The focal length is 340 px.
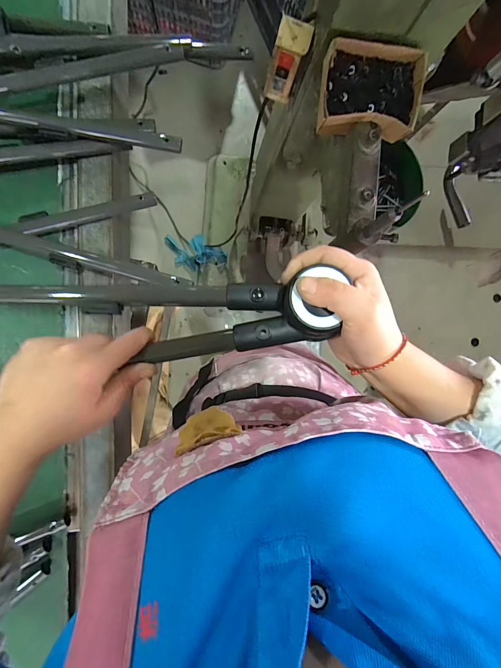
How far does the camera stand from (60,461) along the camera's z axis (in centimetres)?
46.7

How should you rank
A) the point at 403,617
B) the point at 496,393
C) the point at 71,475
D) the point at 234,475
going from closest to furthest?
the point at 403,617, the point at 234,475, the point at 496,393, the point at 71,475

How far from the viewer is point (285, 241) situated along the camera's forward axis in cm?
117.5

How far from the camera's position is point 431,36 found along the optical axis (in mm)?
424

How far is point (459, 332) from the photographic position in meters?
1.568

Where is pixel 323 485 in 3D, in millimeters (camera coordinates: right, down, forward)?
(40, 82, 183)

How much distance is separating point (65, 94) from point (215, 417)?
522mm

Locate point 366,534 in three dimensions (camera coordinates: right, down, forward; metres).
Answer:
(0.057, 0.099, 0.166)

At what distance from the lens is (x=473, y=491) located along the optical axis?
0.175 metres

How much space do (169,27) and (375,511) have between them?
1566 mm

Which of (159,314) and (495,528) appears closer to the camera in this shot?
(495,528)

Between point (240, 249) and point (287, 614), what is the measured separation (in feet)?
3.865

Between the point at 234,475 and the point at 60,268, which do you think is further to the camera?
the point at 60,268

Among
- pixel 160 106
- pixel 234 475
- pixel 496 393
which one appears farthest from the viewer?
pixel 160 106

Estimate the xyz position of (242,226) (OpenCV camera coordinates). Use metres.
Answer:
(-0.031, -0.394, 1.231)

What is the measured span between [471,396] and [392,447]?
0.141 metres

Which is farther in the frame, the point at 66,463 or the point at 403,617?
the point at 66,463

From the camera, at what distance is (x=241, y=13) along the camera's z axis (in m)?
1.323

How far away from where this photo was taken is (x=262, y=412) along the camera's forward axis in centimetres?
31.4

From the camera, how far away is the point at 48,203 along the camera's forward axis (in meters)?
0.471

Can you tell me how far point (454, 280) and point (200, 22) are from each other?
1407mm

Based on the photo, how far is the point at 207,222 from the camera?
1.280m

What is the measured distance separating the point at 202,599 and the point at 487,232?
5.218 feet
